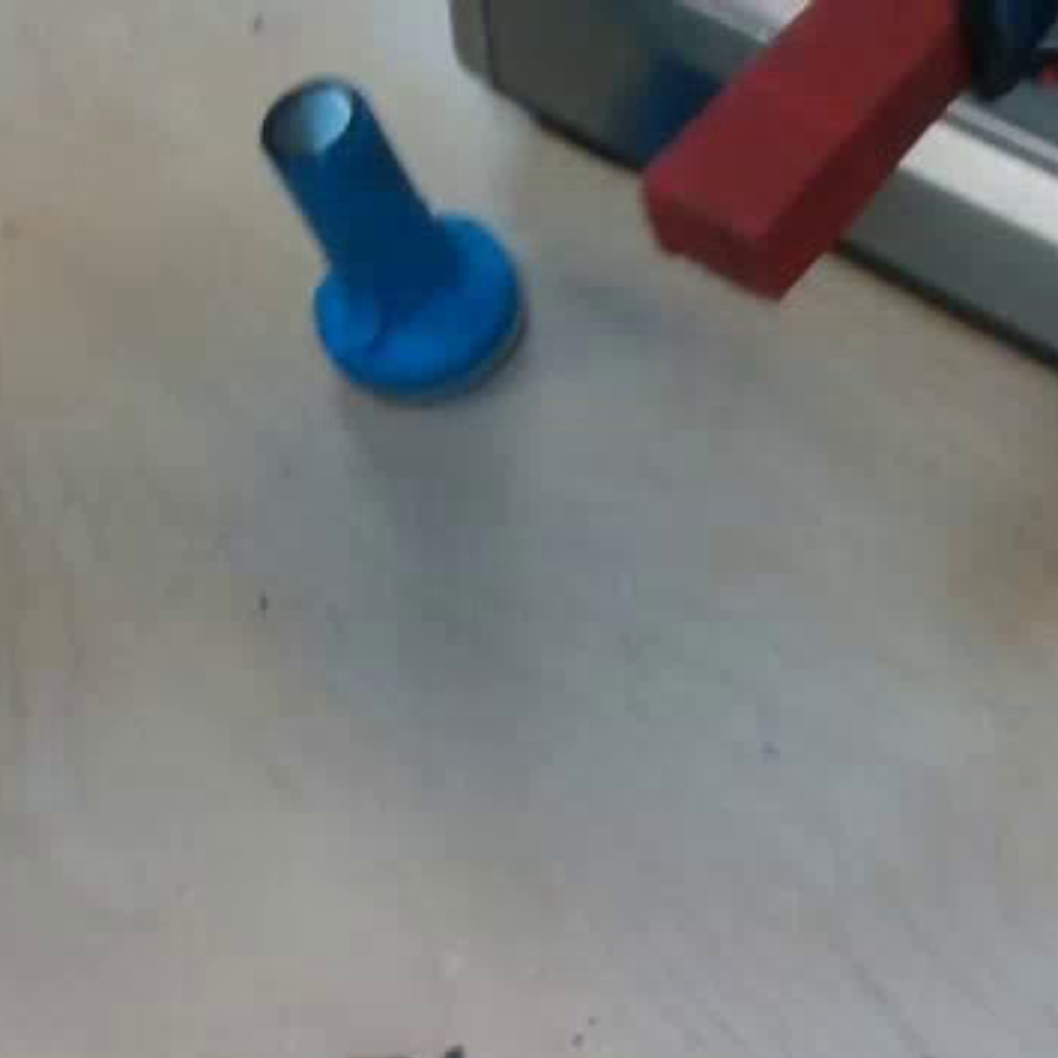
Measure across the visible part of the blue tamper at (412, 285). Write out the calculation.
Physical span: about 7.3 cm
Edges: (354, 88), (445, 395)
Span in pixels = sqrt((445 - 354)^2 + (395 - 88)^2) = 320 px
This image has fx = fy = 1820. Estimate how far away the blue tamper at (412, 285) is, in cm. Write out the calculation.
Distance = focal length * physical span / span in pixels = 1820 * 7.3 / 320 = 41.5 cm
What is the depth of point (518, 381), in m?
0.445
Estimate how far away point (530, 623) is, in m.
0.414
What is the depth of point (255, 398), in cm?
45.8
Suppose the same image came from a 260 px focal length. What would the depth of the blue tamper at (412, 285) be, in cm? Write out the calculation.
Distance = focal length * physical span / span in pixels = 260 * 7.3 / 320 = 5.9 cm
